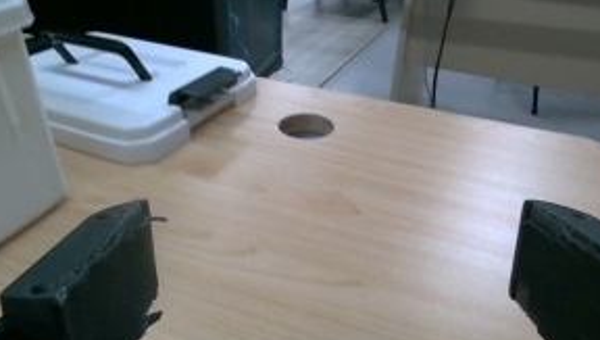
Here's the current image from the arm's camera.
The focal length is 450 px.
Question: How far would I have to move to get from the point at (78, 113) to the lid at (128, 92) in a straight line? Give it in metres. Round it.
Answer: Around 0.05 m, point to point.

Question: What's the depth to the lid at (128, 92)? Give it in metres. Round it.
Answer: I'd say 0.39 m.

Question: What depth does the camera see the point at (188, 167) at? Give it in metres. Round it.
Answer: Looks like 0.34 m.

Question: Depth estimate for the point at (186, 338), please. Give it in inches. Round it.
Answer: I'd estimate 8 in.

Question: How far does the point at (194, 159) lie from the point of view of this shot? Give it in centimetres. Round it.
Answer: It's roughly 35 cm from the lens.

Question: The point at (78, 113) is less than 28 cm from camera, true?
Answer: no

